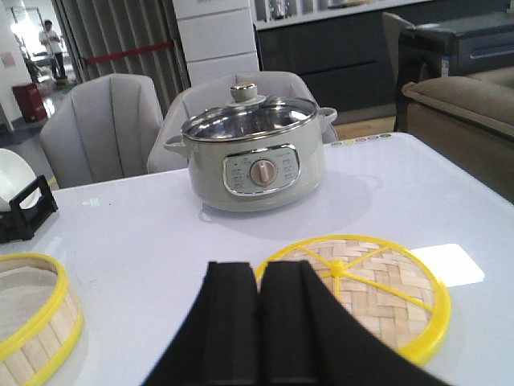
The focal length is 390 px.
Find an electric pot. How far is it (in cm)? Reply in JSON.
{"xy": [252, 150], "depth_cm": 59.4}
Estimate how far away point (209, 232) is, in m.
0.634
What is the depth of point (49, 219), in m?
0.773
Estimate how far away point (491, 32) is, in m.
1.650
